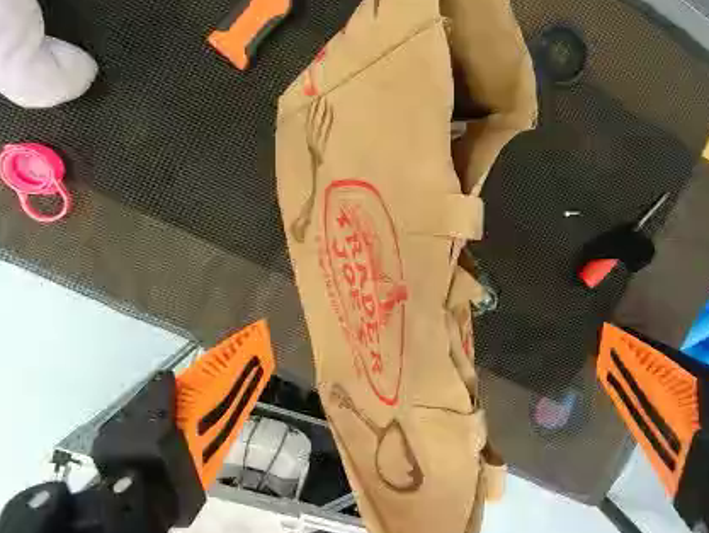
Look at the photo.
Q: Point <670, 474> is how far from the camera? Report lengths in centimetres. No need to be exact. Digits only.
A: 11
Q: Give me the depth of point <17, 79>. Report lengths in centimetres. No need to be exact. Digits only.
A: 43
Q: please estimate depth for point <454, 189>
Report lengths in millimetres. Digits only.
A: 182
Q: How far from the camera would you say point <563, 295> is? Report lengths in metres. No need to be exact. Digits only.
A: 0.49
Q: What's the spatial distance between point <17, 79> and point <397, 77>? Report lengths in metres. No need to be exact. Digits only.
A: 0.40
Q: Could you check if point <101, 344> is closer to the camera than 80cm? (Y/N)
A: N
